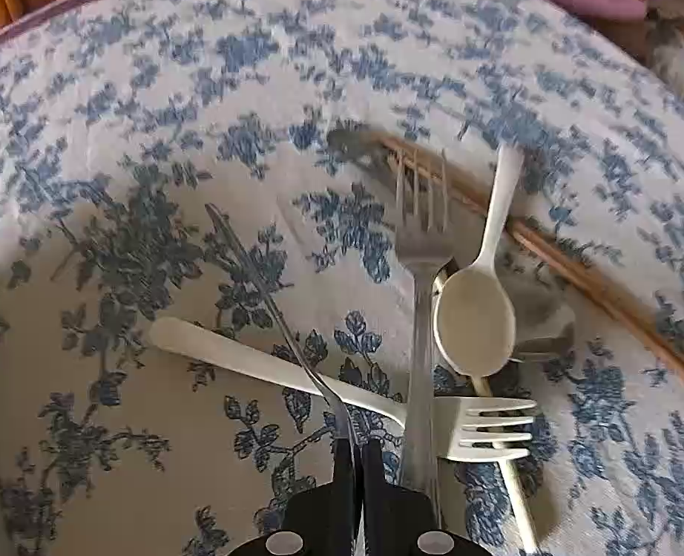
[request] How far away does the thin metal utensil at pixel (271,296) sit from the point where this was shot? Tell me briefly.
[reply] I'd estimate 7.3 in.
[request] Say the depth of the white plastic fork at pixel (260,363). Tell me briefly.
[reply] About 6.3 in.
[request] What depth would a depth sensor at the camera report for the cream spoon at pixel (474,317)? Tell me briefly.
[reply] Looks like 6.2 in.
